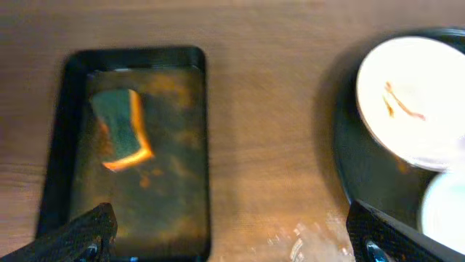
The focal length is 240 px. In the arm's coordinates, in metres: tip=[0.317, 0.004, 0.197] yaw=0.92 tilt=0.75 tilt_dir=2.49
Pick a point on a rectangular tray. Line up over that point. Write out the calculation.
Rectangular tray: at (203, 145)
Where the gripper would land: (232, 207)
Error right in the image: about -0.038 m
Error up in the image: about 0.077 m
Image right, in the arm's axes = (cos(yaw), sin(yaw)) = (cos(0.92), sin(0.92)) = (0.606, 0.796)
Image up, in the arm's axes = (-sin(yaw), cos(yaw)) = (-0.796, 0.606)
Move = error right * image right + error up * image up = -0.038 * (0.606, 0.796) + 0.077 * (-0.796, 0.606) = (-0.084, 0.016) m
Target = tip + move = (0.317, 0.004) + (-0.084, 0.016) = (0.233, 0.020) m
Length of the move = sqrt((-0.084)^2 + 0.016^2) = 0.086 m
Lined up before the move (within 0.02 m)? 0.086 >= 0.02, so no
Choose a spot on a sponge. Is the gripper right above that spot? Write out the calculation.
Sponge: at (120, 131)
Where the gripper would land: (232, 207)
Error right in the image: about -0.138 m
Error up in the image: about 0.087 m
Image right, in the arm's axes = (cos(yaw), sin(yaw)) = (cos(0.92), sin(0.92)) = (0.606, 0.796)
Image up, in the arm's axes = (-sin(yaw), cos(yaw)) = (-0.796, 0.606)
Move = error right * image right + error up * image up = -0.138 * (0.606, 0.796) + 0.087 * (-0.796, 0.606) = (-0.153, -0.057) m
Target = tip + move = (0.317, 0.004) + (-0.153, -0.057) = (0.164, -0.053) m
Length of the move = sqrt((-0.153)^2 + (-0.057)^2) = 0.163 m
Lined up (within 0.02 m)? 0.163 >= 0.02, so no
